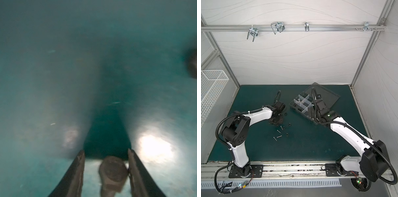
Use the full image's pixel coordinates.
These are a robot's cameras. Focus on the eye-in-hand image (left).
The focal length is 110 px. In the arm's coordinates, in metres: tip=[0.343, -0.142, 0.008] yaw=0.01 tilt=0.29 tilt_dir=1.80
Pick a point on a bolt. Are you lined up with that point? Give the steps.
Bolt: at (112, 170)
Spot straight below the gripper: (105, 159)
Error right in the image ≈ 0.005 m
Error up in the image ≈ -0.004 m
Image right, in the arm's axes = (cos(yaw), sin(yaw)) = (cos(0.01), sin(0.01)) = (1.000, 0.010)
Image up, in the arm's axes = (-sin(yaw), cos(yaw)) = (-0.010, 1.000)
Move = error right * image right + error up * image up = 0.005 * (1.000, 0.010) + (-0.004) * (-0.010, 1.000) = (0.005, -0.004) m
Goal = tip + move = (0.343, -0.142) + (0.005, -0.004) = (0.348, -0.146) m
Distance to move = sqrt(0.005^2 + (-0.004)^2) = 0.006 m
Lined up (within 0.02 m)? 0.006 < 0.02, so yes
